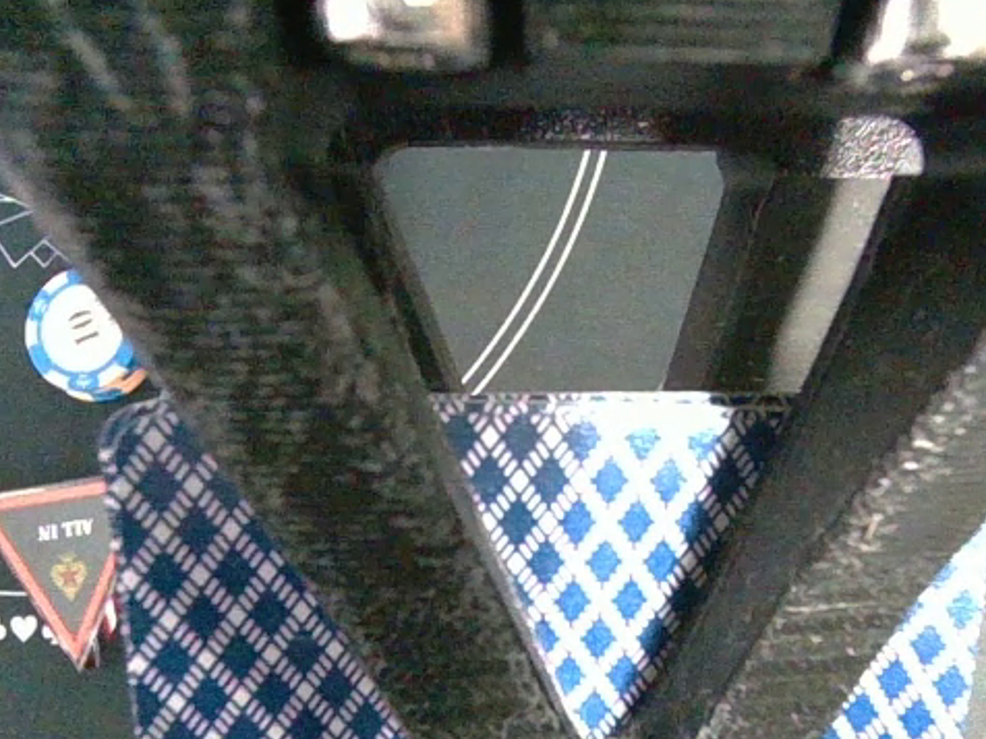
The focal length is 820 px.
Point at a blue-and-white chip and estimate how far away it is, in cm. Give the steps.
Position in the image: (85, 334)
Opposite edges: (37, 295), (114, 398)
Apparent size = sqrt((114 - 37)**2 + (398 - 295)**2) = 129 px
Physical size ~ 4.1 cm
Depth = focal length * physical size / apparent size = 820 * 4.1 / 129 = 26.1 cm
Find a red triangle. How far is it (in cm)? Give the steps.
Position in the image: (61, 562)
Opposite edges: (36, 488), (63, 651)
Apparent size = sqrt((63 - 36)**2 + (651 - 488)**2) = 165 px
Physical size ~ 5.2 cm
Depth = focal length * physical size / apparent size = 820 * 5.2 / 165 = 25.8 cm
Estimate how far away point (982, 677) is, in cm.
23.2
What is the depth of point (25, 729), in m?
0.263
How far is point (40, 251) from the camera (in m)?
0.275
